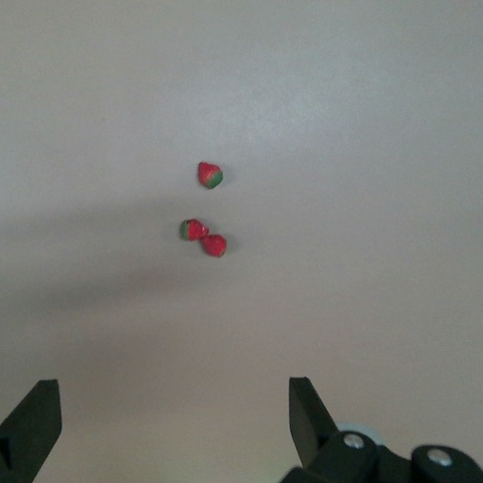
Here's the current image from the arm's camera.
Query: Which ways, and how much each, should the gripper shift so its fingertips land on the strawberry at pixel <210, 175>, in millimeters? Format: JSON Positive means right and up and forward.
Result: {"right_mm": 28, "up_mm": 108, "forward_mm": 382}
